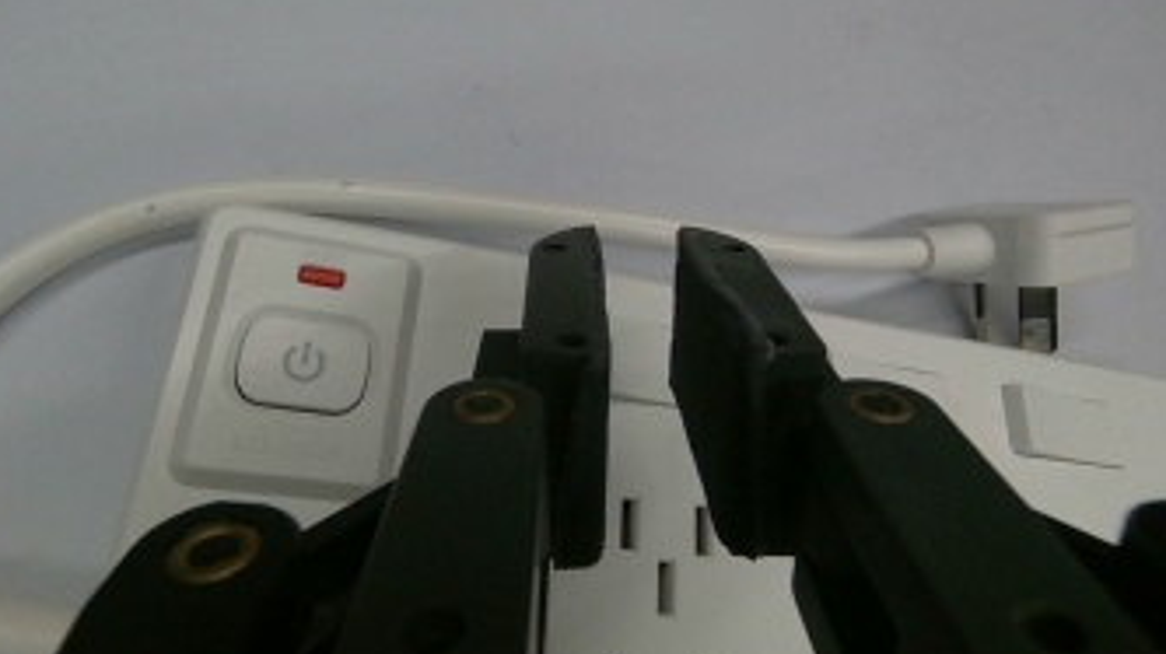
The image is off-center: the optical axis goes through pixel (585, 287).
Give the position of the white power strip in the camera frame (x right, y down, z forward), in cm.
(-3.7, 0.4, 11.4)
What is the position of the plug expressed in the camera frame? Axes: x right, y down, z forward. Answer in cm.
(10.0, -0.9, 15.8)
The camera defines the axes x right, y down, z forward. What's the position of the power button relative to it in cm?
(-4.1, 1.0, 11.0)
